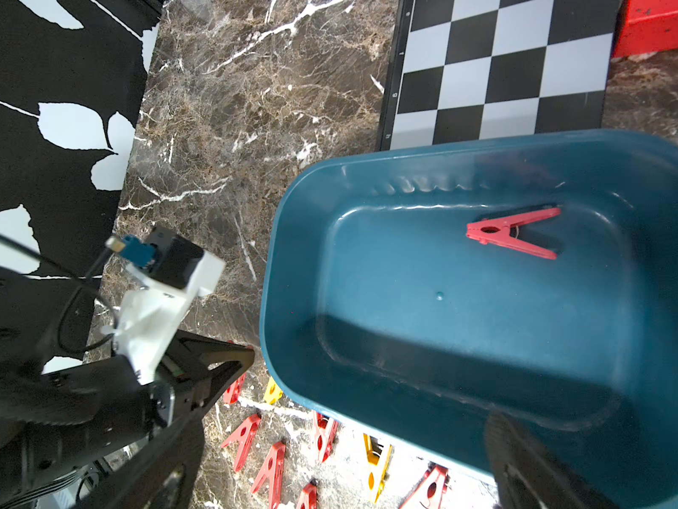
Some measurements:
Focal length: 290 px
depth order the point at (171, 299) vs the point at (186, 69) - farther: The point at (186, 69)
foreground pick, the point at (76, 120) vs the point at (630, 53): The point at (630, 53)
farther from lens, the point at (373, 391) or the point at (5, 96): The point at (5, 96)
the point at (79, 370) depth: 0.18 m
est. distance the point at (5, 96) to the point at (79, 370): 0.51 m
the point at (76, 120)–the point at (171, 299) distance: 0.52 m
